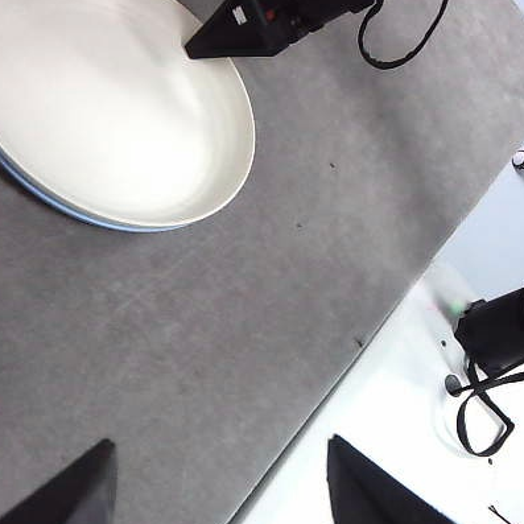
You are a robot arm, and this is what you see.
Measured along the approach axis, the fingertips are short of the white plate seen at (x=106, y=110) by 33.7 centimeters.
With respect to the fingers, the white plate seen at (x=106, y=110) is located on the left.
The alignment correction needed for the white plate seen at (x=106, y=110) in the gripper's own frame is 8.3 centimeters left and 5.6 centimeters up.
